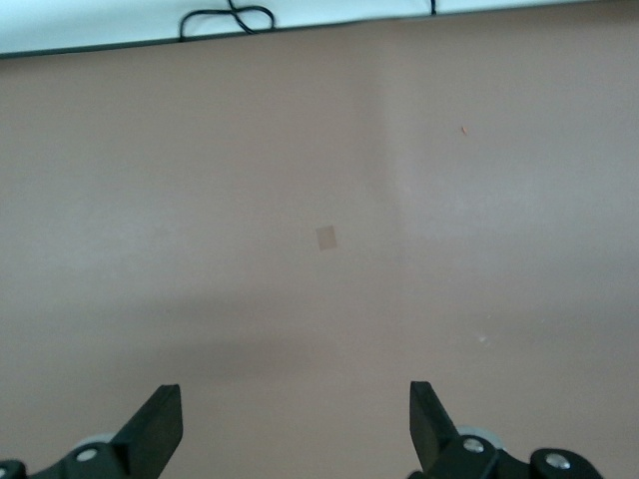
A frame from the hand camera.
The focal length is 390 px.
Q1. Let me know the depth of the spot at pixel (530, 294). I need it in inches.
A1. 19.8 in

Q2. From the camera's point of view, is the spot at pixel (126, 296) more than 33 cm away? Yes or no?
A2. yes

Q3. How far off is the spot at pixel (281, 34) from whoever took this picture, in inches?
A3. 19.9 in

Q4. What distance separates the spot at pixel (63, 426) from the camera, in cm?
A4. 52.7 cm

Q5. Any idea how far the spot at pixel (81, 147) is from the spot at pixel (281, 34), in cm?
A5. 30.9 cm

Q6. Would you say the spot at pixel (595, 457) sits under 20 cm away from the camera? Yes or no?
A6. no

